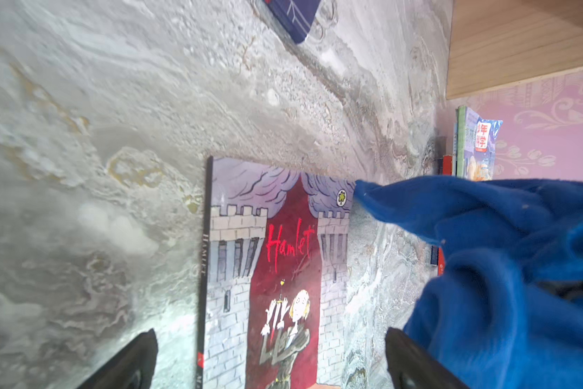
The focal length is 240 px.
[INFO] the book near (x=274, y=271) lateral position vs fingertips: right by 0.1 in
[INFO] planar fingertip move to the cloth near (x=523, y=233): right by 5.4 in / up by 0.7 in
[INFO] end effector advance needed to reach the cloth near (x=523, y=233): 1.8 in
[INFO] remaining stroke from fingertips to the book near (x=274, y=271): 2.6 in
